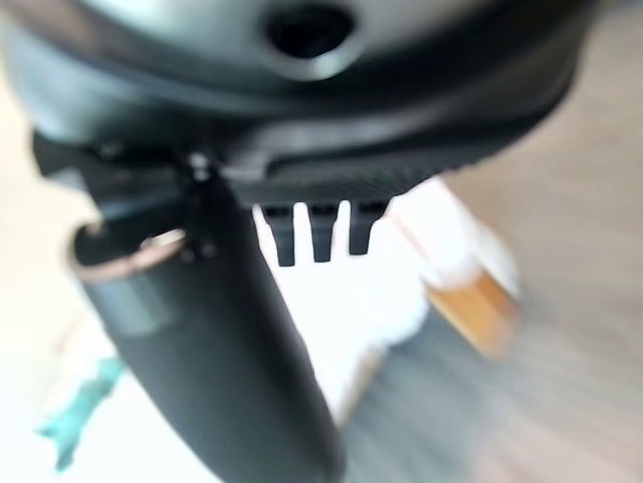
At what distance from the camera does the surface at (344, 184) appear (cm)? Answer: 7.0 cm
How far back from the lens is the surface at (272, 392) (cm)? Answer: 7.2 cm
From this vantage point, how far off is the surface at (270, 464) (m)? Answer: 0.078 m
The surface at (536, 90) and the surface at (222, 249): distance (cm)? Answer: 6.5 cm
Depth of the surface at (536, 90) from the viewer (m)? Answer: 0.055 m
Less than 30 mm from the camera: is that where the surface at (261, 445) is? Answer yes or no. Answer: no
